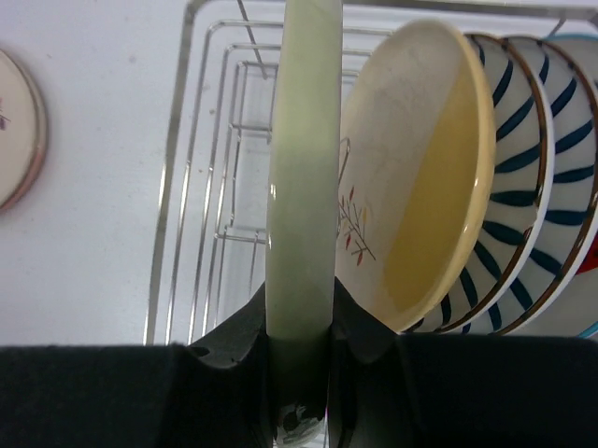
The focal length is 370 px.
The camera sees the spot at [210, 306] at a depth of 37.8 centimeters.
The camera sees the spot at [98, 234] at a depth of 39.2 centimeters.
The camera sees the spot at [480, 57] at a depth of 20.8 centimeters.
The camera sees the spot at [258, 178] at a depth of 37.6 centimeters.
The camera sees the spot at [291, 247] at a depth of 9.0 centimeters.
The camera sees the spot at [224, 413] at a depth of 5.8 centimeters.
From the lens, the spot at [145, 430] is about 3.4 centimeters away.
